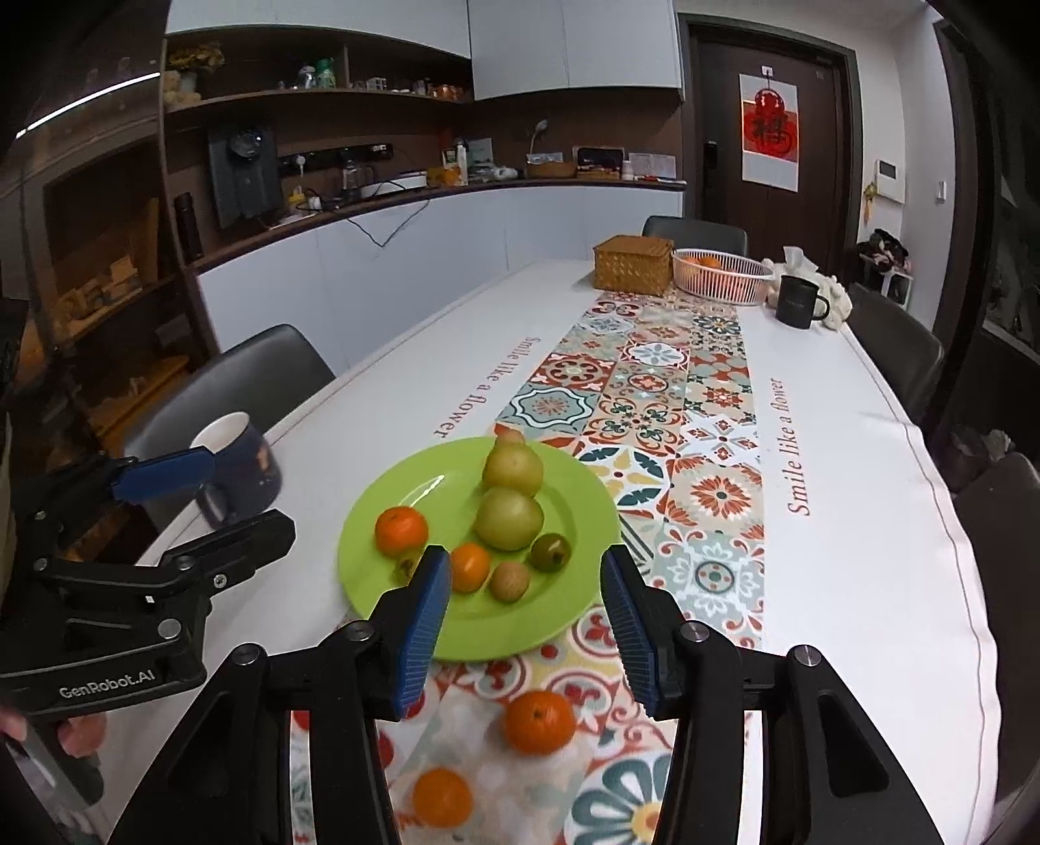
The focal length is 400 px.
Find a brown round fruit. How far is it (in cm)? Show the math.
Position in the image: (511, 579)
Edges: (489, 582), (529, 582)
Size in the image = 529 - 489 = 40 px
Actual size ≈ 2.7 cm
Distance = focal length · actual size / size in the image = 400 · 2.7 / 40 = 27.0 cm
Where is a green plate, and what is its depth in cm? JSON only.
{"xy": [439, 480], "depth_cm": 36.0}
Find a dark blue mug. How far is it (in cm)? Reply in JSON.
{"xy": [244, 485], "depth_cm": 32.4}
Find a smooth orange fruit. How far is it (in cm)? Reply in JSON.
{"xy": [539, 723], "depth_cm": 17.2}
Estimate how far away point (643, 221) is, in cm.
161.1
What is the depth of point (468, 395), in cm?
49.7
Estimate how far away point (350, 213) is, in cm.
99.5
